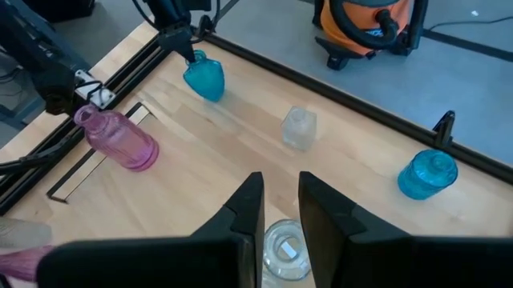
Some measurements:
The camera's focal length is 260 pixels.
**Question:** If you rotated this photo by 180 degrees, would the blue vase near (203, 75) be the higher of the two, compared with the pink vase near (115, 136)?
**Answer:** no

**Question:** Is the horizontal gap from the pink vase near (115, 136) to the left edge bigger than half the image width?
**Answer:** no

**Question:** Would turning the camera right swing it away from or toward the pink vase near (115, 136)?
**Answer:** away from

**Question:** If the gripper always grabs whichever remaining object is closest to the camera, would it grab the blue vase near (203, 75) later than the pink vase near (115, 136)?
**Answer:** yes

